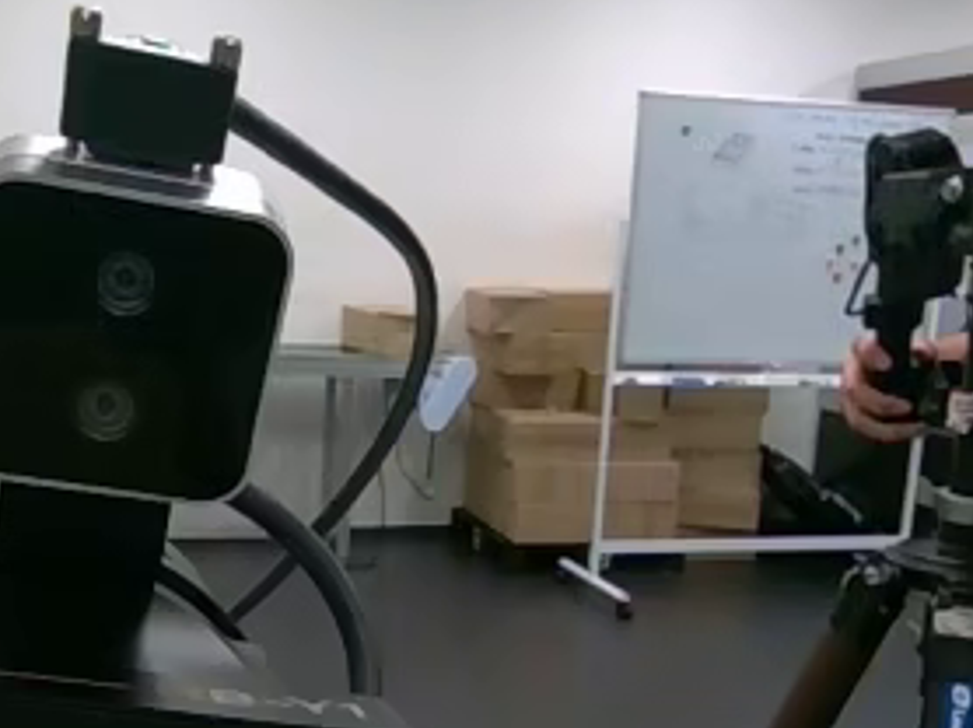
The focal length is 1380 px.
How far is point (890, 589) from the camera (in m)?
1.037
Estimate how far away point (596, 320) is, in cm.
524.3
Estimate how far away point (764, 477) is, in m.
5.520
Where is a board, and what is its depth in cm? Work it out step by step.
Location: (733, 232)
Edges: (772, 369), (791, 104)
Size in pixels = sqrt((791 - 772)^2 + (369 - 104)^2) = 266 px
Physical size: about 92.1 cm
Depth = focal length * physical size / size in pixels = 1380 * 92.1 / 266 = 477.8 cm
